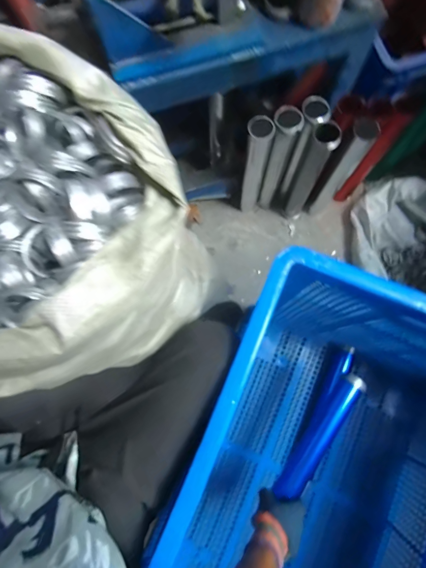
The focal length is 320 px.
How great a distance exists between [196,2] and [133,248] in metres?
0.335

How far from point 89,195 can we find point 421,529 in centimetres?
90.2

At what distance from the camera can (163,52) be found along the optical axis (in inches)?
19.21

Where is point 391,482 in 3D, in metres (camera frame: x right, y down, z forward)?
(0.438, 0.488, 0.780)

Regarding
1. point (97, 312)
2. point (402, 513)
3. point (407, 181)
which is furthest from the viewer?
point (407, 181)

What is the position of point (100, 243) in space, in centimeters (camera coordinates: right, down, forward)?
(-10.7, -3.9, 30.3)

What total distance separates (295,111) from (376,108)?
175 mm

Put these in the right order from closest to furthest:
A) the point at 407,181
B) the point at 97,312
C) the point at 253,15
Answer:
the point at 97,312
the point at 253,15
the point at 407,181

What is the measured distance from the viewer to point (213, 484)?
0.824 metres

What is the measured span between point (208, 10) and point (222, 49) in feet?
0.169

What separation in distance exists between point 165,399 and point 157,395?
13 mm

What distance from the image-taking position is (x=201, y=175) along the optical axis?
0.839 meters

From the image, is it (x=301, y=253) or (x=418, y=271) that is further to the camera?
(x=418, y=271)

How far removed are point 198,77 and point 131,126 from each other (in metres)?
0.293

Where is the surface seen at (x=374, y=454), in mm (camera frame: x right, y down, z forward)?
(417, 442, 820)

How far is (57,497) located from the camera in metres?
0.331

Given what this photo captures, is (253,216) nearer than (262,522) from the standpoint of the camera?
No

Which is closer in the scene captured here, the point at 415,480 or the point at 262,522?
the point at 262,522

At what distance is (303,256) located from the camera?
44.2 cm

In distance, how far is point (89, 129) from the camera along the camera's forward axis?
0.335m

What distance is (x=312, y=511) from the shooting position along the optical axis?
783 millimetres

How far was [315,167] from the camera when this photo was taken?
724 millimetres

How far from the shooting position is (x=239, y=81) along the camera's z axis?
1.831 feet
